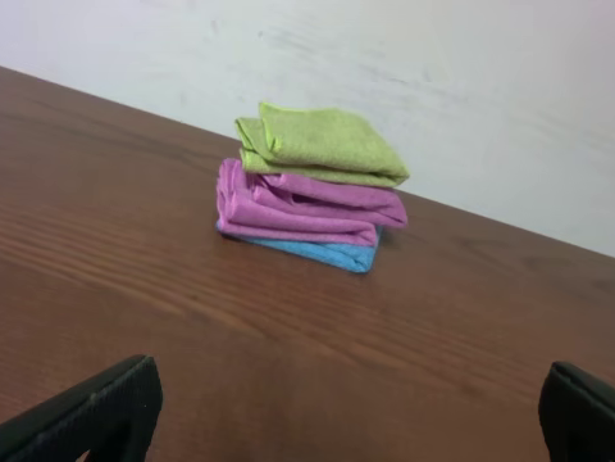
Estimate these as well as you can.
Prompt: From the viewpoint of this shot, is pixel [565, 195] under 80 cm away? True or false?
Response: True

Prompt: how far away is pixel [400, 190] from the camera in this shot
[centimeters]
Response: 61.7 cm

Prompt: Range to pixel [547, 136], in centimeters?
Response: 56.7 cm

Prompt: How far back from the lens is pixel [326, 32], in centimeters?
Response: 55.9 cm

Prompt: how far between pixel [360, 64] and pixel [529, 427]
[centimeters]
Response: 47.5 cm

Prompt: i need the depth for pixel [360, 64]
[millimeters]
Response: 570 mm

